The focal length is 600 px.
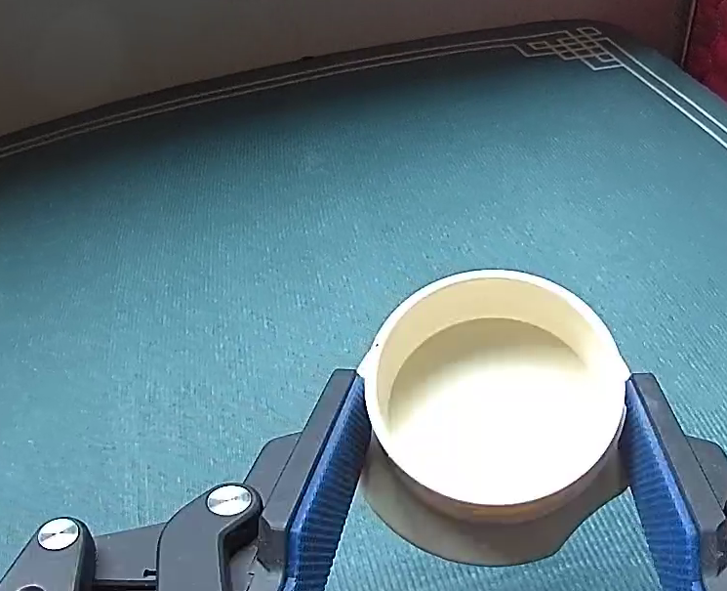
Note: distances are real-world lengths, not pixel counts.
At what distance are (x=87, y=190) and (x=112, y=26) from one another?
131 millimetres

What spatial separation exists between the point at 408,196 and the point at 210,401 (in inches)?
5.85

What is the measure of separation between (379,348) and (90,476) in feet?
0.517

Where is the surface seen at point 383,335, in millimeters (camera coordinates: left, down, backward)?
(-4, 8, -121)

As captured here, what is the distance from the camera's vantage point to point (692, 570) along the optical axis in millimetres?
65

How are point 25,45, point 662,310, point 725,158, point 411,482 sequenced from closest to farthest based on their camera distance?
point 411,482
point 662,310
point 725,158
point 25,45

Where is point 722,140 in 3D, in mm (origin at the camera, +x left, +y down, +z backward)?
(-227, -97, -325)

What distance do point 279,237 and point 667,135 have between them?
0.245 meters

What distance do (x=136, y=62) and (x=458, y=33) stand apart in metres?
0.257

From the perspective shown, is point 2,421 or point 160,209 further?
point 160,209

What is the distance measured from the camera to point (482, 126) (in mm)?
352

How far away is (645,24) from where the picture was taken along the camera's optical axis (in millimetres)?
479

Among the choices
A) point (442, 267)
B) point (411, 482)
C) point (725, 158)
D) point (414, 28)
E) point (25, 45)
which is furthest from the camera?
point (414, 28)

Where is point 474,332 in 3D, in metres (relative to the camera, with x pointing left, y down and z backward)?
(-0.024, 0.008, -0.127)

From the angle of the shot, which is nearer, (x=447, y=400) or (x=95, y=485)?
(x=447, y=400)

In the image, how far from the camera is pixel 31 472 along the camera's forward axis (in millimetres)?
213

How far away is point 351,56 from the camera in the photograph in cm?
43.3

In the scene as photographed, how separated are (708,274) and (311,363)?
18.6 cm

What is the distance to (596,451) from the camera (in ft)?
0.328

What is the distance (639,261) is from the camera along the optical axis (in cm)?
26.1

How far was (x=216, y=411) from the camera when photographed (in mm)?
229

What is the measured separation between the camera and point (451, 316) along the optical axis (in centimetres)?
12.8

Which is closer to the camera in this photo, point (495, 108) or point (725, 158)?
point (725, 158)
